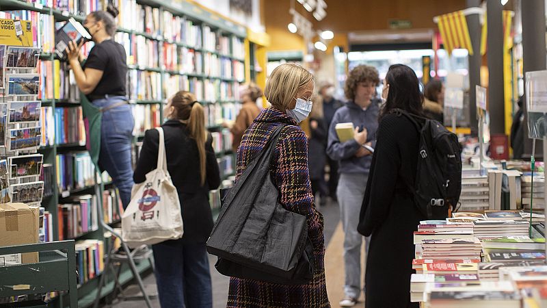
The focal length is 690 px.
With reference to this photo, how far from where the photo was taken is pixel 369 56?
2069cm

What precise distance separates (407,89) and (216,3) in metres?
7.03

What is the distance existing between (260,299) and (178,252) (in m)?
1.45

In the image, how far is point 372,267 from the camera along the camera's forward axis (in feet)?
11.9

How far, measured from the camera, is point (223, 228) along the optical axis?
2.64 metres

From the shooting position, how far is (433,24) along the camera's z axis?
1766 cm

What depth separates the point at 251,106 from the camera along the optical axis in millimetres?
7535

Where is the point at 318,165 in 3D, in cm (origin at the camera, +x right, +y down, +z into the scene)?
(68, 18, 1033)

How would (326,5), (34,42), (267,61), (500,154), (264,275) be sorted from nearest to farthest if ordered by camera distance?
(264,275), (34,42), (500,154), (267,61), (326,5)

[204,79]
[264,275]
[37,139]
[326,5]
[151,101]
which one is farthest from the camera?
[326,5]

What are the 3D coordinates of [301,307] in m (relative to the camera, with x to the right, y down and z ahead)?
(0.12, 0.62, 2.79)

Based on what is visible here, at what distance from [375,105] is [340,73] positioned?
14515 millimetres

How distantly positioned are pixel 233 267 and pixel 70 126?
9.21ft

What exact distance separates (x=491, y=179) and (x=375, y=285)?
0.93m

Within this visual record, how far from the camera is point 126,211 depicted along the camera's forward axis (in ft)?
13.6

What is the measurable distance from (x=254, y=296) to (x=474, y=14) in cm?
610

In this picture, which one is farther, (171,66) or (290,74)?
(171,66)

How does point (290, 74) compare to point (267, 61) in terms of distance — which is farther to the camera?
point (267, 61)

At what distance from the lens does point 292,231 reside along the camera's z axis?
8.57 feet

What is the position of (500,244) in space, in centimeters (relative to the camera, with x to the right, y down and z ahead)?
(85, 34, 257)

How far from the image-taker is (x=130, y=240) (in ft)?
13.5

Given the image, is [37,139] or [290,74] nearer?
[290,74]

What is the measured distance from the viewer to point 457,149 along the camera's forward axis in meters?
3.50
